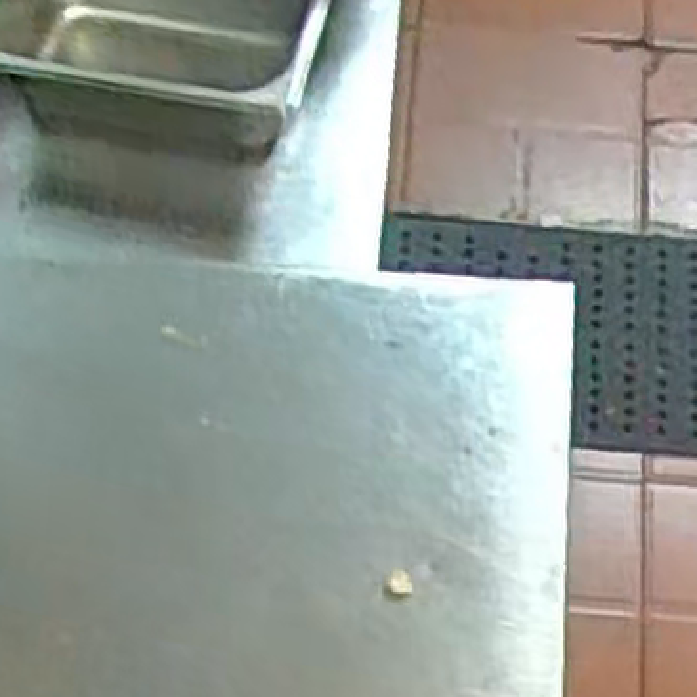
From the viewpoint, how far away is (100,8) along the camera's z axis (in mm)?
1123

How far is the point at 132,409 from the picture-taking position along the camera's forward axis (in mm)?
749

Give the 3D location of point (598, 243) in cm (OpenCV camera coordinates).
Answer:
(30.7, -12.9, 172.2)

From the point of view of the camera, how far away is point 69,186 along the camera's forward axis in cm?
110.2

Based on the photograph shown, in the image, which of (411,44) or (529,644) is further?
(411,44)

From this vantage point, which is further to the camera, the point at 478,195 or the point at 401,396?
the point at 478,195

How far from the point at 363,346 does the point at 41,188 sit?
0.445 meters

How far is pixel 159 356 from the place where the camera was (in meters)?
0.749

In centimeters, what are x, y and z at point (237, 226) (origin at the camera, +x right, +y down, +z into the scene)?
(-8.8, -9.7, 113.4)

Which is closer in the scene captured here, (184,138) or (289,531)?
(289,531)

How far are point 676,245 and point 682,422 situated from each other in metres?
0.233

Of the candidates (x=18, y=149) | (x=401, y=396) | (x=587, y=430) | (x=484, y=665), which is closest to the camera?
(x=484, y=665)

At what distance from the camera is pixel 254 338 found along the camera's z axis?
0.746m

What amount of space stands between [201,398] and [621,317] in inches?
40.91

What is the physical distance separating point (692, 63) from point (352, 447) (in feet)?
3.971

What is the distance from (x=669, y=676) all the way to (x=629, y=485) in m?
0.209

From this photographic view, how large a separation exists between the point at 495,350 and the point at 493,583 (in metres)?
0.128

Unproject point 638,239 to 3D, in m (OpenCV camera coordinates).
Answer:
(0.358, -0.134, 1.727)

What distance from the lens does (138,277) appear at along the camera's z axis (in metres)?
0.759

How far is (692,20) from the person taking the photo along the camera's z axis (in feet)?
6.282

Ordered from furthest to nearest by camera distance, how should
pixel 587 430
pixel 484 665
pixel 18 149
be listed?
pixel 587 430
pixel 18 149
pixel 484 665

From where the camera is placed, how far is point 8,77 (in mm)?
1077

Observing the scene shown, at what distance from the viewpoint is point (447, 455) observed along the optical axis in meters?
0.714
